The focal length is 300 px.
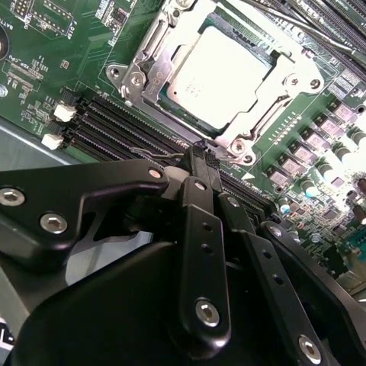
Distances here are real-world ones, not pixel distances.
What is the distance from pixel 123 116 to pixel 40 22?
0.209 ft

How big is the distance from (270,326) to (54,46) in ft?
0.542

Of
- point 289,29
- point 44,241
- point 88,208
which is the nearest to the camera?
point 44,241

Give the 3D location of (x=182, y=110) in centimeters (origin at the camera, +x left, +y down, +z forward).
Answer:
(0.0, -4.1, 17.3)

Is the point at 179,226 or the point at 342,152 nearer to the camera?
the point at 179,226

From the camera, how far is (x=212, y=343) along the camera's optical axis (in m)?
0.059

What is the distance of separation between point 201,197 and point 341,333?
6.0 cm

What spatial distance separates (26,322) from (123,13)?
14.6cm

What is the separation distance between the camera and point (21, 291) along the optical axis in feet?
0.206

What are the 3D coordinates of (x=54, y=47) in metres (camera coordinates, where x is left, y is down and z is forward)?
(0.069, -0.073, 0.159)

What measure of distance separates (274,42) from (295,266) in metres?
0.111

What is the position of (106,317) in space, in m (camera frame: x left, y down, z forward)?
(0.015, 0.027, 0.061)

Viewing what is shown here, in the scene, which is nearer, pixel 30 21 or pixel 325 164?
pixel 30 21

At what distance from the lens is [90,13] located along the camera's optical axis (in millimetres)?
150

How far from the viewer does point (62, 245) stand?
6.7 centimetres

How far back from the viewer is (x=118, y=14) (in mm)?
150

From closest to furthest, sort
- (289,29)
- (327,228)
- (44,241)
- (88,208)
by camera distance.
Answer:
(44,241) < (88,208) < (289,29) < (327,228)

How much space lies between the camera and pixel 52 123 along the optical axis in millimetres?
164

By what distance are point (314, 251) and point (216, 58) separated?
0.529 ft

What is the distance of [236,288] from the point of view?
0.086 metres

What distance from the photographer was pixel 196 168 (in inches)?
5.43

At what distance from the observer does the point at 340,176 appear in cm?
19.5

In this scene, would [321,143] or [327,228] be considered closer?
[321,143]
